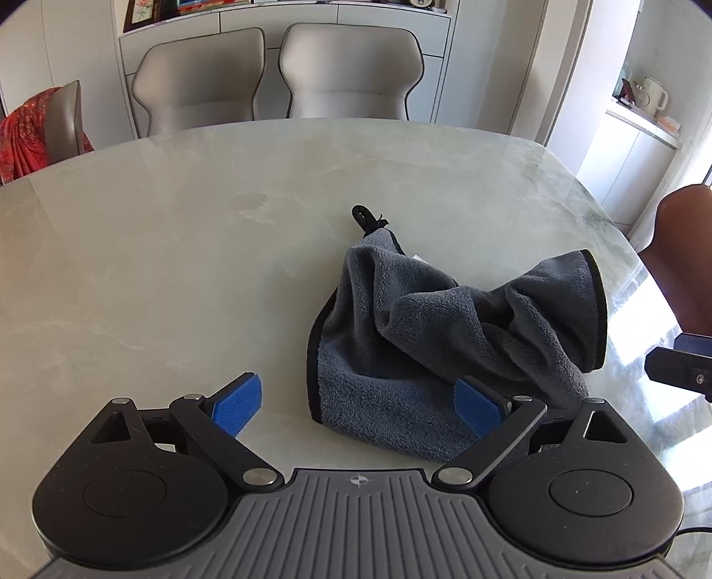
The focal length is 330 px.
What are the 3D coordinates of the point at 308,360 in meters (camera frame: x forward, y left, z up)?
(0.224, 0.033, -0.042)

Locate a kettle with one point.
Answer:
[652,95]

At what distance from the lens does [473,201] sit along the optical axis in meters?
0.396

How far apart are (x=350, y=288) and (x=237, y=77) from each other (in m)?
0.931

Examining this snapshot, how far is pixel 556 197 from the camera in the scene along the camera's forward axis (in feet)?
1.434

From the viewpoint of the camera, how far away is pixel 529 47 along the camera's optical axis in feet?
3.055

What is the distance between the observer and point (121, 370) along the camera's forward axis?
22.0 cm

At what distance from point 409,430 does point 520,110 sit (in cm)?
147.3

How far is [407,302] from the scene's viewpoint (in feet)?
0.751

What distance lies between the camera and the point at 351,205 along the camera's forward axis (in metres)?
0.365

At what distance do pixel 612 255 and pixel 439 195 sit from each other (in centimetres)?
26.8

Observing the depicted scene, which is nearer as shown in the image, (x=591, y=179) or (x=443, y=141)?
(x=443, y=141)

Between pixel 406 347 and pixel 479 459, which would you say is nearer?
pixel 479 459

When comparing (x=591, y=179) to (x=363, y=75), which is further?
(x=591, y=179)

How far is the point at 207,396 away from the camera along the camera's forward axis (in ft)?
0.720

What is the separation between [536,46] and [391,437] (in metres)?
1.503

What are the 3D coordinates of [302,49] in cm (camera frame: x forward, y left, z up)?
(79.7, 16.6, 75.9)

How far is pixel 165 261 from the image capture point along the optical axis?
29.4 cm
